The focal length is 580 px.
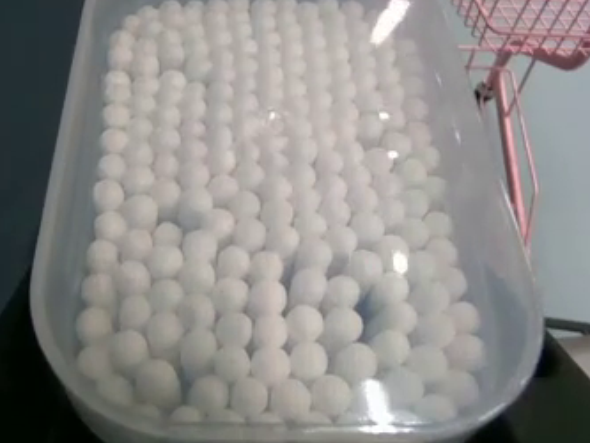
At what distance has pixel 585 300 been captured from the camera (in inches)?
50.52

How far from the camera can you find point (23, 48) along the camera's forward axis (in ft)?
0.642

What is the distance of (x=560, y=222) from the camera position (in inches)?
54.41

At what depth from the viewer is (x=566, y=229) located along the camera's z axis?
137.2 centimetres

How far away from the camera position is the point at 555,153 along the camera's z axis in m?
1.487
